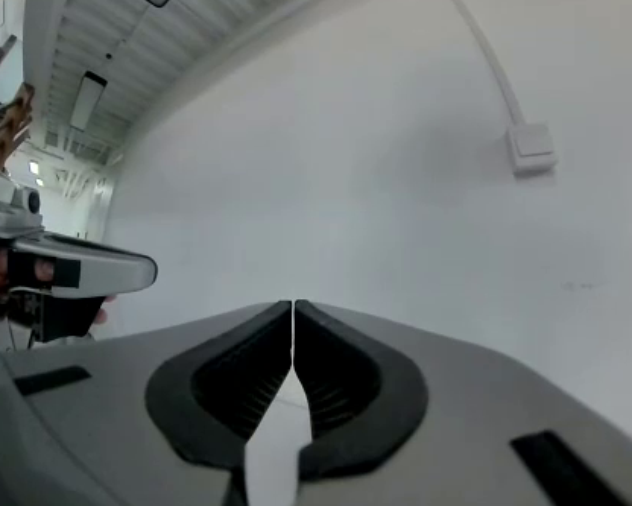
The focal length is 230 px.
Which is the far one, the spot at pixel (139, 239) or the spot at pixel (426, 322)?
The spot at pixel (139, 239)
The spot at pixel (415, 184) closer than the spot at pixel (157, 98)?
Yes
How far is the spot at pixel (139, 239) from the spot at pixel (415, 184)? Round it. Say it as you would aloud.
Fifty-nine inches
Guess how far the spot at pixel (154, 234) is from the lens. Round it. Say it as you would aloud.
Forty-two inches
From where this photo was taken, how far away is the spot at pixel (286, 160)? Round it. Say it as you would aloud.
Twenty-five inches
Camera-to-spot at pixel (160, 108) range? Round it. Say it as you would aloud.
Fifty-three inches
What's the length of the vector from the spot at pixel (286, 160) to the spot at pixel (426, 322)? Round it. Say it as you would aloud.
Twenty-one inches
